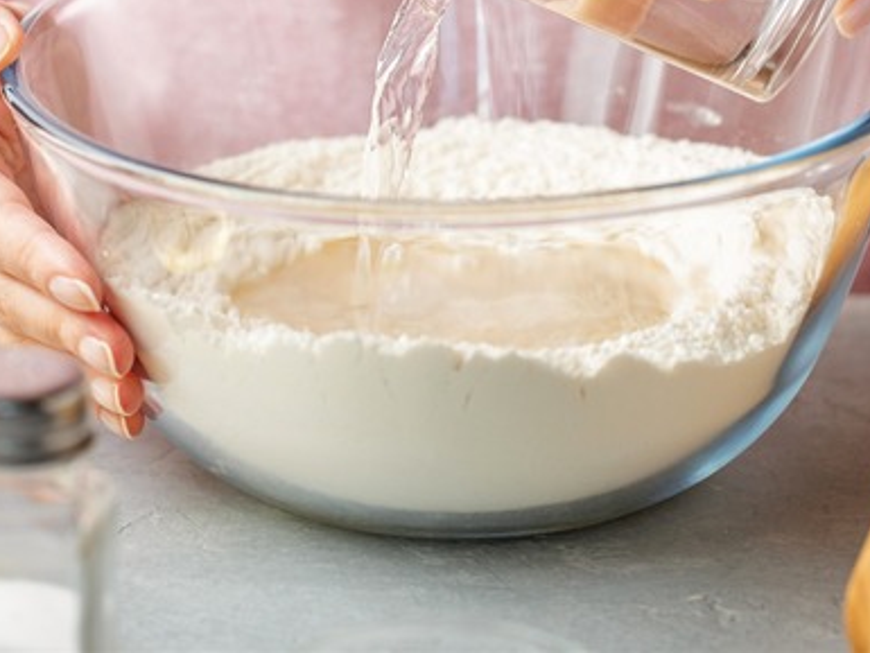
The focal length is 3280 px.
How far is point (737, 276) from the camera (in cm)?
94.0
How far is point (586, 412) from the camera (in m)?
0.903
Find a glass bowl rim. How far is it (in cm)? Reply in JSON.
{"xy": [453, 213], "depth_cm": 86.4}
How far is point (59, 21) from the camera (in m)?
1.039
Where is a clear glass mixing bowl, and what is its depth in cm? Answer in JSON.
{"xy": [450, 276], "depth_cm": 91.6}
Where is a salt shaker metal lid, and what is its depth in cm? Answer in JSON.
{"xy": [12, 407], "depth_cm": 76.7}
